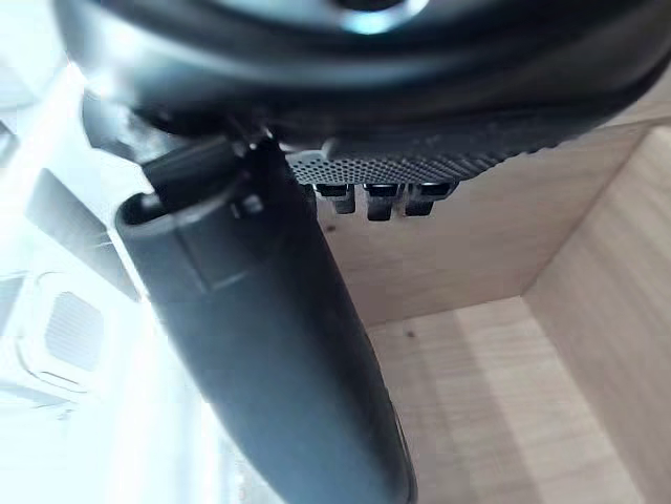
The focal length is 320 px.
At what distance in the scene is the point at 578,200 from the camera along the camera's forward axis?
308 millimetres

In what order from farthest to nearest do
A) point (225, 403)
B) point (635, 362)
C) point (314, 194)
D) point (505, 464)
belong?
point (505, 464) > point (635, 362) > point (314, 194) > point (225, 403)

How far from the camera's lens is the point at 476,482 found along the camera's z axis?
0.350m

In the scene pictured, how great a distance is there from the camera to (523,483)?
0.345 meters

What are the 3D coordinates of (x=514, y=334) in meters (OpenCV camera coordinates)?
(0.229, 0.107, 0.428)

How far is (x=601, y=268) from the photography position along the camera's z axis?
1.073ft

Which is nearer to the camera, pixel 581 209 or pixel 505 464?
pixel 581 209

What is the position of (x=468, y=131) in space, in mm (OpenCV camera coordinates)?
(24, -24, 61)

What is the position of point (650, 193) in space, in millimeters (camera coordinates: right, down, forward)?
(255, -51, 262)

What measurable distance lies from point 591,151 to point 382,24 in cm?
30.2

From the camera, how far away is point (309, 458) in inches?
2.78

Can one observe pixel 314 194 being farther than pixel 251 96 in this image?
Yes

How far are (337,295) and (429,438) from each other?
39.3 cm

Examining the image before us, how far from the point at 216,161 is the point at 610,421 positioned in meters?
0.481

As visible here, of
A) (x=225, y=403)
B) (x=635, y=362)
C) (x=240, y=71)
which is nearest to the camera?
(x=240, y=71)

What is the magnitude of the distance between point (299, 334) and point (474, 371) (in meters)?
0.425

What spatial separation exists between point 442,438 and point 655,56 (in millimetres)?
418

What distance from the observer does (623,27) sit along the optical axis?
1.76 inches

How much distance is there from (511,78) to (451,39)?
0.041 feet

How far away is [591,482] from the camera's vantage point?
33.8 centimetres

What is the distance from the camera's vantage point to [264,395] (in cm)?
6.1

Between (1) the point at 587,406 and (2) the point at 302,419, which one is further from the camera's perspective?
(1) the point at 587,406

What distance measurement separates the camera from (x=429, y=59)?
0.047 meters
